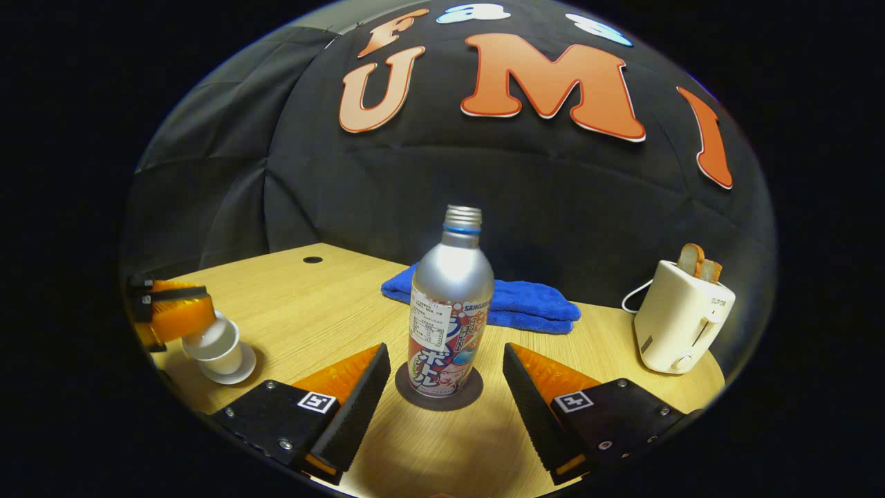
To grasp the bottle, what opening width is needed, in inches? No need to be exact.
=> 2
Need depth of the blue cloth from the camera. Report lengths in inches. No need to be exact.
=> 12
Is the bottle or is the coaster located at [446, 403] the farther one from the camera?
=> coaster
